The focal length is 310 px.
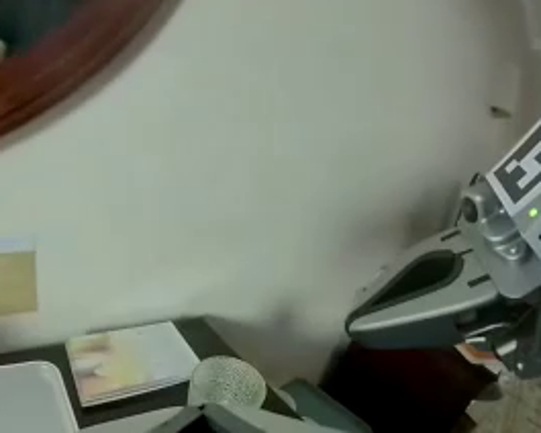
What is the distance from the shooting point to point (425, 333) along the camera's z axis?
7.33 inches

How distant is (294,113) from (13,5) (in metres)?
0.46

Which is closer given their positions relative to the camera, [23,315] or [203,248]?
[23,315]

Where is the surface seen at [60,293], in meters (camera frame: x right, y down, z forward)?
(-0.289, 0.104, 0.353)

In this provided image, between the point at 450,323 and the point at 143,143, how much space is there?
1.268 feet

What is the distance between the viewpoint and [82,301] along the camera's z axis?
38.0cm

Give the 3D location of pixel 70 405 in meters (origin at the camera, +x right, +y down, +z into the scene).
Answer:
(-0.206, 0.203, 0.246)

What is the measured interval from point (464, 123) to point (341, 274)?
99.2 cm

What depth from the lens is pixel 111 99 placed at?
0.34m

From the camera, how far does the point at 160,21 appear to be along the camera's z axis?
355 millimetres

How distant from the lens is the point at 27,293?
319 millimetres

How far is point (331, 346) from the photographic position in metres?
1.04

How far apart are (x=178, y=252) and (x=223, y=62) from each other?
0.30 metres

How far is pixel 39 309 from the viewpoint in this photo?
33.5cm

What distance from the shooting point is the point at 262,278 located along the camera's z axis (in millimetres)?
646

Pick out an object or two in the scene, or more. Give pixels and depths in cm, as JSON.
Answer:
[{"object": "cup", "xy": [223, 385], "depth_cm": 31.3}]

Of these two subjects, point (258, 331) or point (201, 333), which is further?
point (258, 331)

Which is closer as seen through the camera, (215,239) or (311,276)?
(215,239)
